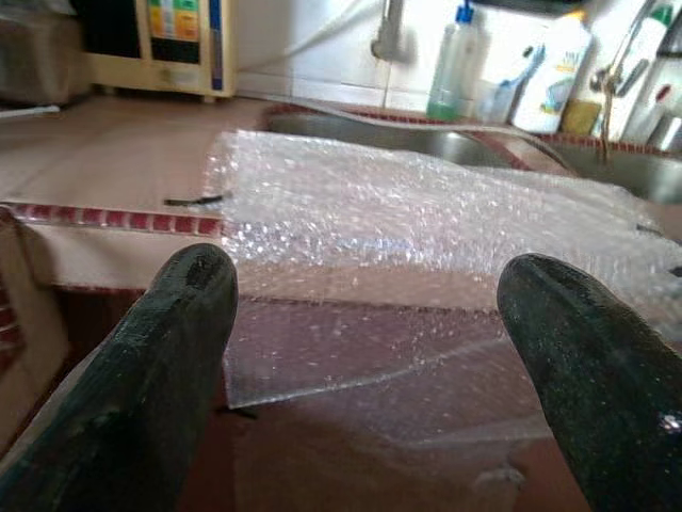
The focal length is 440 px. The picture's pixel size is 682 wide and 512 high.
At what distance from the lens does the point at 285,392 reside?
0.491 m

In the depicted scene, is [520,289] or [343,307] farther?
[343,307]

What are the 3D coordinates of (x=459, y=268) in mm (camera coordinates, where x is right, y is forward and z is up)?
(104, 389, -13)

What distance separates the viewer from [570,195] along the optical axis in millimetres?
491

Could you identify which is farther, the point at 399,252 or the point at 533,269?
the point at 399,252

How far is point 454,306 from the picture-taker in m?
0.418

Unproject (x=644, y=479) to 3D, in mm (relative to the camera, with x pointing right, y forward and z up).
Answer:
(41, 59, -31)

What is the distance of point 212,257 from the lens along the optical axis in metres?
0.094

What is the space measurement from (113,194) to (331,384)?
0.984 ft

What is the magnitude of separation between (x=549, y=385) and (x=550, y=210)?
0.405 m

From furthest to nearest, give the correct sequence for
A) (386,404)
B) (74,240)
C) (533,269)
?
(386,404) → (74,240) → (533,269)

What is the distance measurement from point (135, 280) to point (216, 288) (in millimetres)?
352

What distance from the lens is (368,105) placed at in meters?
0.887

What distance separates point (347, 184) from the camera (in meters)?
0.431

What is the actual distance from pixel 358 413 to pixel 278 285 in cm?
25.9

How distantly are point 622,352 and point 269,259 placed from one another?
328mm

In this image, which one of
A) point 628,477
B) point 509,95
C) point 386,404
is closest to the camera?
point 628,477

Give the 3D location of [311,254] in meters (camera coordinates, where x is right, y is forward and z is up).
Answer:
(-0.029, 0.374, 0.000)

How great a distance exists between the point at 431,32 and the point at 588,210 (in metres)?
0.541

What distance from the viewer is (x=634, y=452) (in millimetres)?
60

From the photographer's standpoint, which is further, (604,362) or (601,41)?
(601,41)

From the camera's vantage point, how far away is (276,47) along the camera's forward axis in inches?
32.04

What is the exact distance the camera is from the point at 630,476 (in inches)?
2.41
